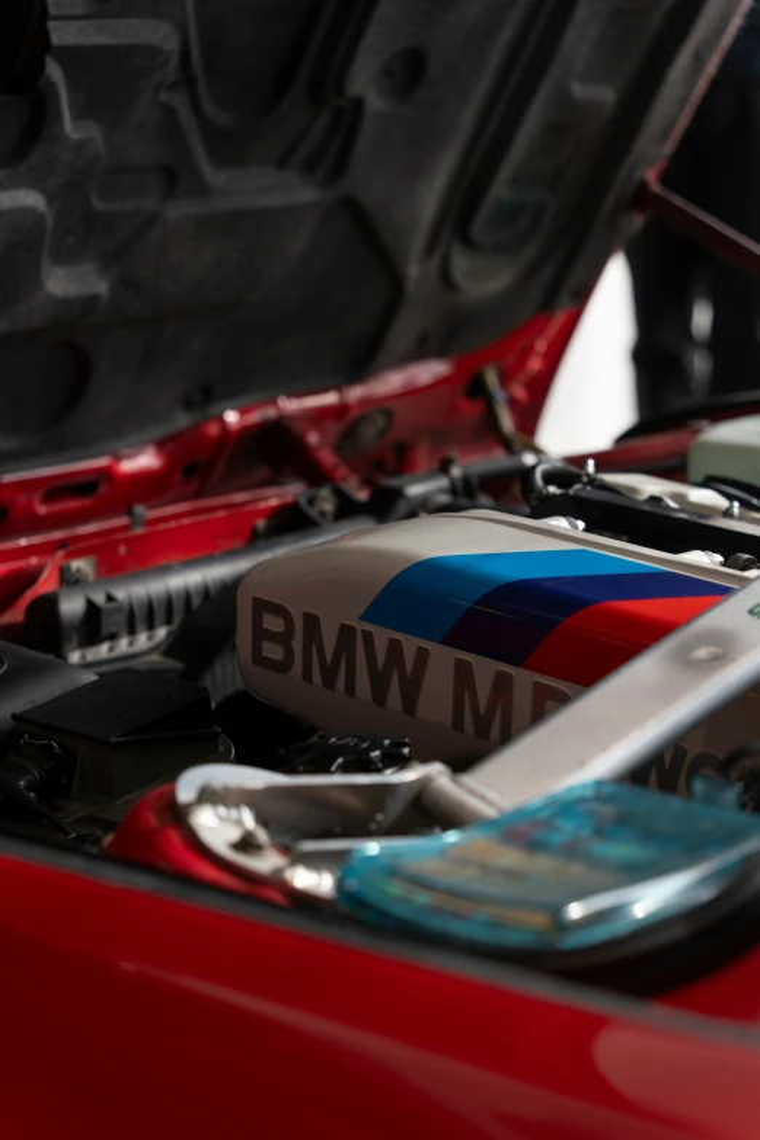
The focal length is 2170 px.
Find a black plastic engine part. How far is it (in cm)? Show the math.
Location: (155, 604)
Endpoints: (26, 642), (370, 523)
Span in pixels = √((370 − 26)² + (642 − 523)²) = 364 px
Physical span ≈ 38.0 cm
Depth = focal length × physical span / span in pixels = 2170 × 38.0 / 364 = 226.5 cm
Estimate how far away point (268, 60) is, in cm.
238.9
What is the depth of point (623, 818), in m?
1.380
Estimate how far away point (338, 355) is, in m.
3.002
